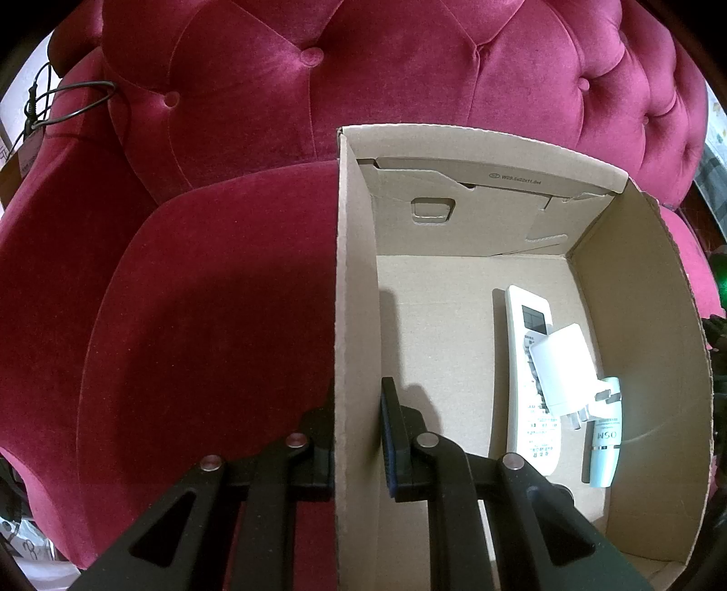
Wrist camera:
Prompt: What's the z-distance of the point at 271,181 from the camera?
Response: 29.9 cm

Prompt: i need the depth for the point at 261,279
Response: 23.0 cm

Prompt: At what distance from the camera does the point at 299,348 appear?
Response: 19.8 cm

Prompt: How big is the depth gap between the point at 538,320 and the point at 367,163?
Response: 3.2 cm

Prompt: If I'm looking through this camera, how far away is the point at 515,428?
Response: 14.1 cm

